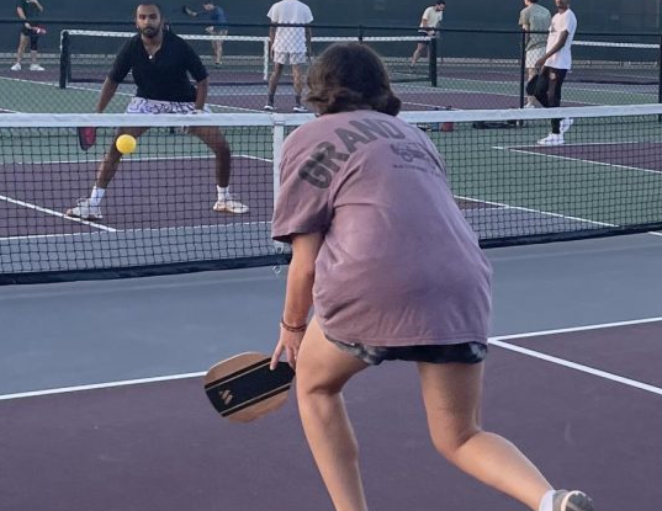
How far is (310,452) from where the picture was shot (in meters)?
5.70

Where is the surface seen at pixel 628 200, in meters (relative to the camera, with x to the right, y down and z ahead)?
(2.46, -0.46, 12.72)

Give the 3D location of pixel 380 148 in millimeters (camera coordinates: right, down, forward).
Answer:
(129, -281, 4047)

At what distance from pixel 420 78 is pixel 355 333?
2284 centimetres

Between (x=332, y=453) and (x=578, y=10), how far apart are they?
1374 inches

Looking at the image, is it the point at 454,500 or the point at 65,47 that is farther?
the point at 65,47

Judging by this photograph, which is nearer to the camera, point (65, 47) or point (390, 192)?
point (390, 192)

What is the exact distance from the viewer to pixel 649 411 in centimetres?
616

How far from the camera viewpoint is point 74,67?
94.9ft

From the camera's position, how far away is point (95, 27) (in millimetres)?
29587

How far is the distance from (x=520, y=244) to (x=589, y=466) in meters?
4.68

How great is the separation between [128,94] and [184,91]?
12.5 metres

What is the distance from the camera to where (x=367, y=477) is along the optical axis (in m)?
5.36

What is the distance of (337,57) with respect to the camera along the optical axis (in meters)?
4.16

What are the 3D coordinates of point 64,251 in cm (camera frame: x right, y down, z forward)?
(-164, -3, 963)

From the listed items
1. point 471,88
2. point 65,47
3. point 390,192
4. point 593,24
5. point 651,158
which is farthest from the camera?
point 593,24

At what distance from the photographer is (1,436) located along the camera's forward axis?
5.80m

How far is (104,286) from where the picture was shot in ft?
28.2

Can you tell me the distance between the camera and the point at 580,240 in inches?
409

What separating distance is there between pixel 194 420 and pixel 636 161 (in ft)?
34.1

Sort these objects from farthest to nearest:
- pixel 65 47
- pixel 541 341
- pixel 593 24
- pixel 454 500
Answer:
pixel 593 24
pixel 65 47
pixel 541 341
pixel 454 500

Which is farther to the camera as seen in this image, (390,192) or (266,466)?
(266,466)

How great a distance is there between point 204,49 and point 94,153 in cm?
1637
